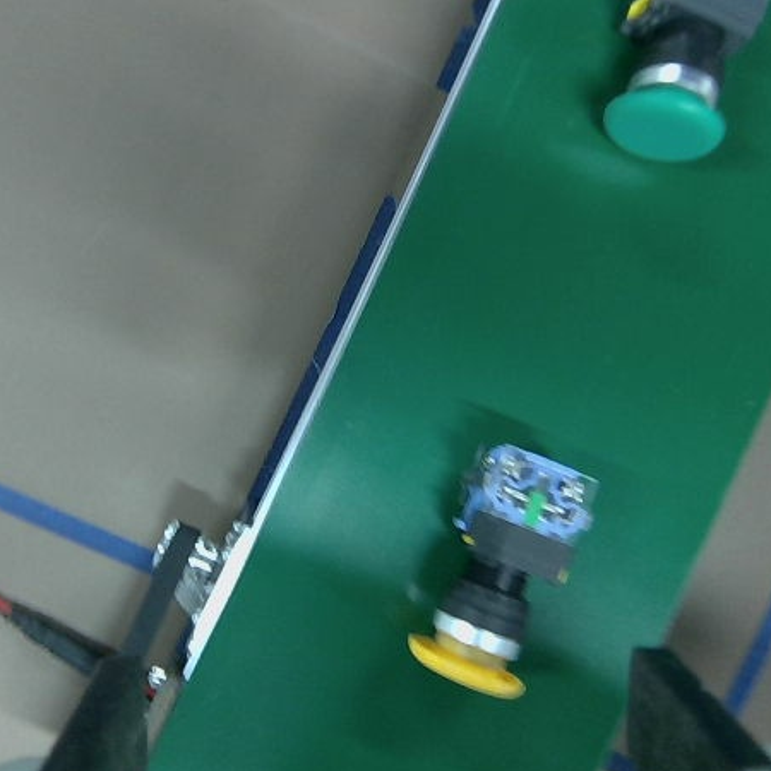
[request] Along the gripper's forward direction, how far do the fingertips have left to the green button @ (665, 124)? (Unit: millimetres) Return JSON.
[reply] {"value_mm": 130}
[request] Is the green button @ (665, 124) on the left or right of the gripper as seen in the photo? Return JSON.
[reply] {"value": "right"}
